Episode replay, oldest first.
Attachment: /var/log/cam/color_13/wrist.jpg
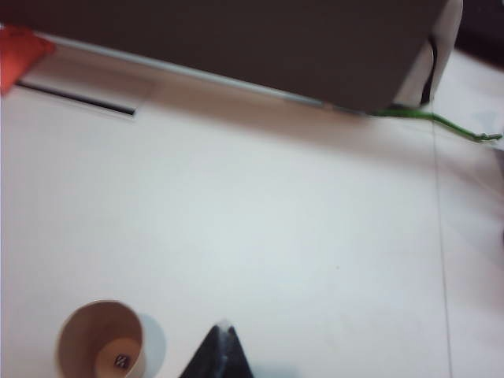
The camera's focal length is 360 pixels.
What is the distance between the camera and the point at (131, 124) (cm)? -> 59.8
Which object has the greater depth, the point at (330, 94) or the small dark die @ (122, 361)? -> point at (330, 94)
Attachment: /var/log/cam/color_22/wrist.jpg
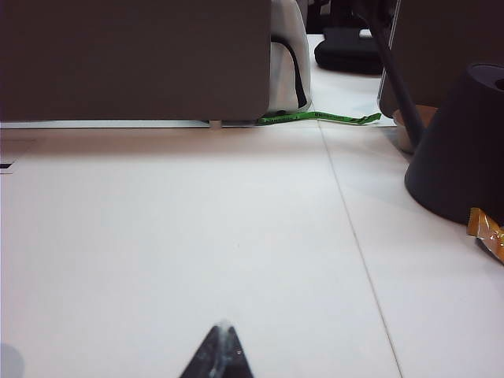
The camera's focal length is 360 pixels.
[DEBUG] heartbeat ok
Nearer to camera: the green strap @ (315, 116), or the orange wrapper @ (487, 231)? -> orange wrapper
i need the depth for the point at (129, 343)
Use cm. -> 33.1
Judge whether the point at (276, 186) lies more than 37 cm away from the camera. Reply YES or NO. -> YES
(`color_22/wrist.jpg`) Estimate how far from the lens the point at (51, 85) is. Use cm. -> 62.3
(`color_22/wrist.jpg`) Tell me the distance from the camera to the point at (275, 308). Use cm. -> 36.2
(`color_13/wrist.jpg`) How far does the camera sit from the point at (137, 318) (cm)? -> 32.7
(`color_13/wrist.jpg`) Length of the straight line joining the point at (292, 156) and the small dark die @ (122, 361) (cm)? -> 37.7
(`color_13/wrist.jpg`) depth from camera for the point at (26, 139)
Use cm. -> 55.5
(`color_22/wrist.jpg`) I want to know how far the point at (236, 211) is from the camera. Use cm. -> 48.7
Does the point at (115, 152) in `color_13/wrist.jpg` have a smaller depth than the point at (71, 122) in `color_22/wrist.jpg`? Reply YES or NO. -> YES
